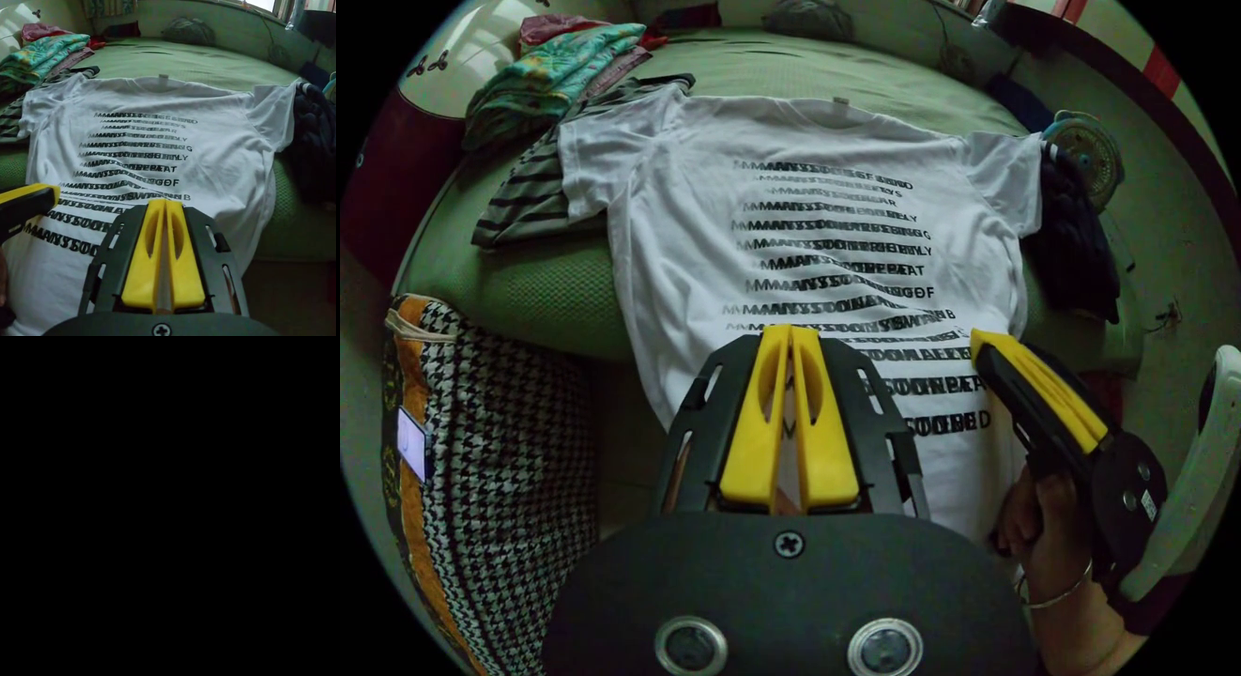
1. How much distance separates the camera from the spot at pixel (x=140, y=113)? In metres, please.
0.439 meters
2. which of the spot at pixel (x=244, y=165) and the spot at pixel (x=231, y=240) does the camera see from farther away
the spot at pixel (x=244, y=165)
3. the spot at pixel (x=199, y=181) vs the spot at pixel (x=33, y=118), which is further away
the spot at pixel (x=33, y=118)
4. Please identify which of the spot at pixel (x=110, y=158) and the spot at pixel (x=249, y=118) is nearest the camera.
the spot at pixel (x=110, y=158)
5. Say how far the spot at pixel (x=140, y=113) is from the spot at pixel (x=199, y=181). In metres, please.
0.257 meters
